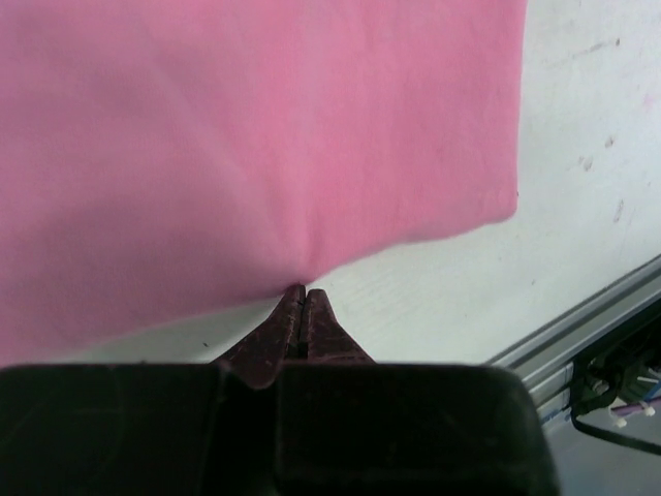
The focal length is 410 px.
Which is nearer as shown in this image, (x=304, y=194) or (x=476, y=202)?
(x=304, y=194)

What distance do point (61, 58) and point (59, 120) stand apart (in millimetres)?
15

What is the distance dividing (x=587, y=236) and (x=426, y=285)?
0.378ft

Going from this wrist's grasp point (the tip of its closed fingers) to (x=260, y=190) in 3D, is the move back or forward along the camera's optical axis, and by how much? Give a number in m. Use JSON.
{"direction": "back", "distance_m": 0.020}

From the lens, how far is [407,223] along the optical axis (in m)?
0.162

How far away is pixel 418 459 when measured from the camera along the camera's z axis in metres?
0.030

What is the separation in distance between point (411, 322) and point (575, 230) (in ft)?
0.370

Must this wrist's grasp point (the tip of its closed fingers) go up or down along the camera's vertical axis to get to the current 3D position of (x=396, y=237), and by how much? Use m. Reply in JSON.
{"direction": "up", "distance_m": 0.023}

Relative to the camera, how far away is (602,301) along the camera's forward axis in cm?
27.5

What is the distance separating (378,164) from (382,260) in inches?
1.75

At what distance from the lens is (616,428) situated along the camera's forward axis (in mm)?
386

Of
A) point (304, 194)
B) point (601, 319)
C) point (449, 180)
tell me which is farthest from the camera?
point (601, 319)

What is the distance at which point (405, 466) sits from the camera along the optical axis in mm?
30

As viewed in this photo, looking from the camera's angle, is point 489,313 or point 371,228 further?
point 489,313

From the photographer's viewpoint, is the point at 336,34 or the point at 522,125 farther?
the point at 522,125

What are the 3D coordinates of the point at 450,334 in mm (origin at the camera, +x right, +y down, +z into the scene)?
(69, 44, 216)

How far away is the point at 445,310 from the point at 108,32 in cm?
17.8

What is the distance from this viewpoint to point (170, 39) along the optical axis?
0.105 metres

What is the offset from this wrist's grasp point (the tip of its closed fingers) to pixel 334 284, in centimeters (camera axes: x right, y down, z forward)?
(1.0, -0.3, 1.8)

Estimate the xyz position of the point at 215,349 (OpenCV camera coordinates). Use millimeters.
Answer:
(-41, 37, 155)

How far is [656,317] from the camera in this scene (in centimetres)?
31.0

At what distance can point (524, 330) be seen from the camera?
0.247 meters

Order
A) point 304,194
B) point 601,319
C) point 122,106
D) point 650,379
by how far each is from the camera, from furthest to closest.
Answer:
point 650,379, point 601,319, point 304,194, point 122,106

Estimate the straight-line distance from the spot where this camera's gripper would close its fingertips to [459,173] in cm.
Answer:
7.9

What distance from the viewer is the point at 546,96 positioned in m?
0.175

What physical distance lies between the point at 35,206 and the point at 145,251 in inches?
1.19

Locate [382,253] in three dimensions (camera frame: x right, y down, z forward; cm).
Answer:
(2.5, 0.1, 17.2)
